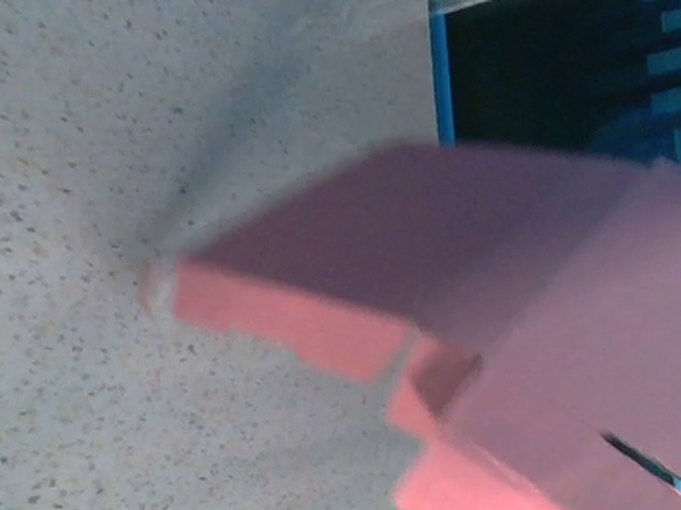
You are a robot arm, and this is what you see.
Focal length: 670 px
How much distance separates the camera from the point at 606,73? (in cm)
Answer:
72.4 cm, roughly.
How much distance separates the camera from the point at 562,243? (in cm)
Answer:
Approximately 26.4 cm.
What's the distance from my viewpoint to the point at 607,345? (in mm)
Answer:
Approximately 225 mm.
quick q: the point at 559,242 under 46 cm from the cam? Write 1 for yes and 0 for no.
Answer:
1
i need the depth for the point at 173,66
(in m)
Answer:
Estimated at 0.379 m.
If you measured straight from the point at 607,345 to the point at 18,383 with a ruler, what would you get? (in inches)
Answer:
I'd say 8.9 in.
